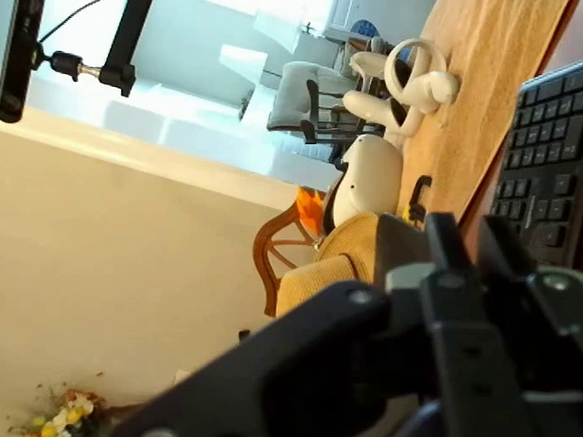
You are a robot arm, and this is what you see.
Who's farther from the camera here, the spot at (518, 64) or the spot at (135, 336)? The spot at (135, 336).
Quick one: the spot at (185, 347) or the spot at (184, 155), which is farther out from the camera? The spot at (185, 347).
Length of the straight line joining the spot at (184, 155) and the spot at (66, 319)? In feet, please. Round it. Roughly 3 feet.
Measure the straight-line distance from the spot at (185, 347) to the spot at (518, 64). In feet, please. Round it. Roughly 7 feet.
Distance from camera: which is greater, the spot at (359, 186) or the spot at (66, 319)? The spot at (66, 319).
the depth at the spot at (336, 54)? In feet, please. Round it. Roughly 15 feet.
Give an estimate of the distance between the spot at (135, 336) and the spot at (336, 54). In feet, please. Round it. Roughly 9 feet.
